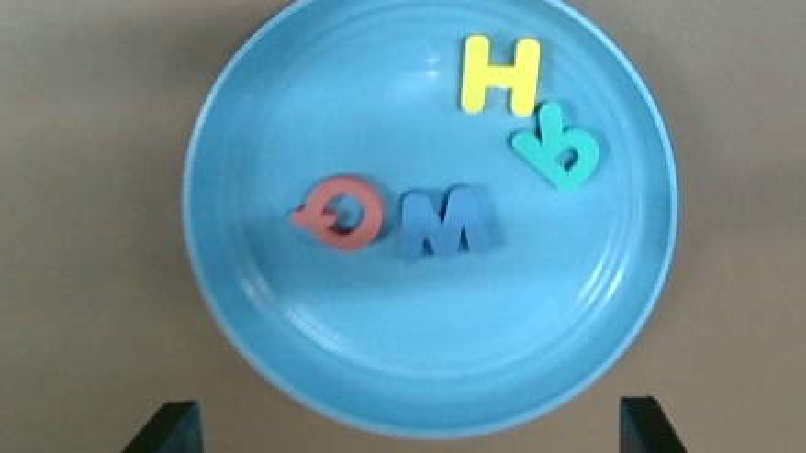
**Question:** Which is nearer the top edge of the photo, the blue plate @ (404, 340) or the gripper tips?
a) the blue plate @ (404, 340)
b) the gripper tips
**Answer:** a) the blue plate @ (404, 340)

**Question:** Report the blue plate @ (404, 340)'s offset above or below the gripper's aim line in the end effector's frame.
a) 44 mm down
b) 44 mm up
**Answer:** a) 44 mm down

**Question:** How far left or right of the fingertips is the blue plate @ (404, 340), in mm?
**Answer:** 12 mm left

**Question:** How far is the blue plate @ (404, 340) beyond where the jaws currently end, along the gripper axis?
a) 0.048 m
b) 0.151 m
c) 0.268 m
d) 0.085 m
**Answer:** b) 0.151 m

